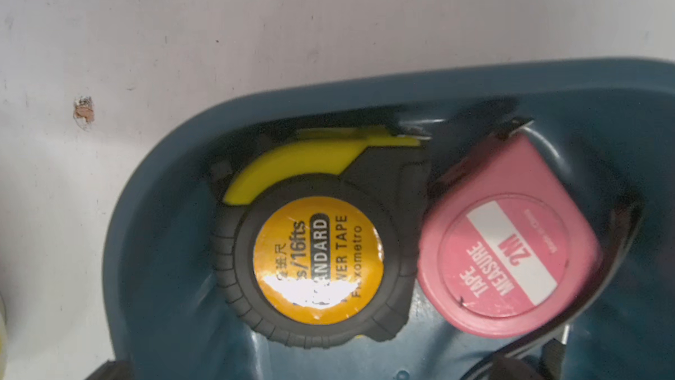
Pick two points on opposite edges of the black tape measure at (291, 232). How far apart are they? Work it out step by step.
Physical span ≈ 6.4 cm
Opposite edges: (214, 225), (418, 245)
Apparent span = √((418 − 214)² + (245 − 225)²) = 205 px
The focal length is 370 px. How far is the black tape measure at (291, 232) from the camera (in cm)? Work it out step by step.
Distance = focal length × physical span / apparent span = 370 × 6.4 / 205 = 11.6 cm
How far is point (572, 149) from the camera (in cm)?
13.4
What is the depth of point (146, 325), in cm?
10.6
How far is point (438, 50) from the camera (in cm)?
14.2
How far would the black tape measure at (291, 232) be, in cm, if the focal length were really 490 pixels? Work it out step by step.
Distance = focal length × physical span / apparent span = 490 × 6.4 / 205 = 15.3 cm
